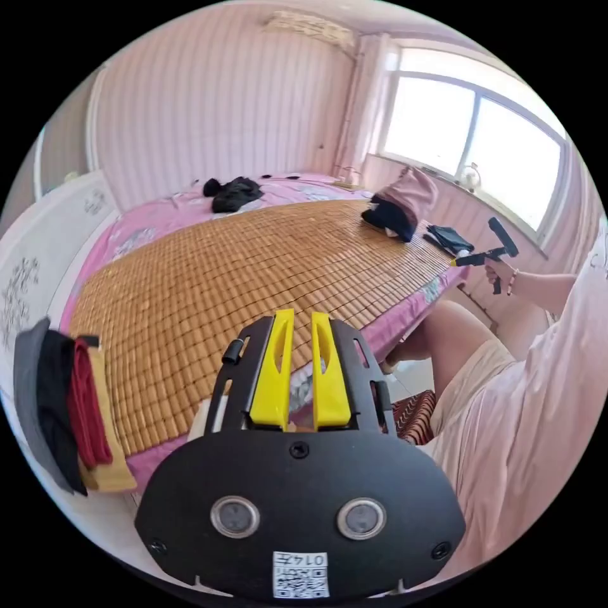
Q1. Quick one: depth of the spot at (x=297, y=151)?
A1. 156.0 centimeters

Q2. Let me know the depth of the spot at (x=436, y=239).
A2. 76.7 centimeters

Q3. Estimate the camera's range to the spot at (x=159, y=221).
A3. 76.3 centimeters

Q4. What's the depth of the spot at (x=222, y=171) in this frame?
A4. 134.4 centimeters

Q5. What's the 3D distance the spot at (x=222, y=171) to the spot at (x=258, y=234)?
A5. 144.2 centimeters

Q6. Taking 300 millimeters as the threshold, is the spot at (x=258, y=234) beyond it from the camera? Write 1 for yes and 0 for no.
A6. 1

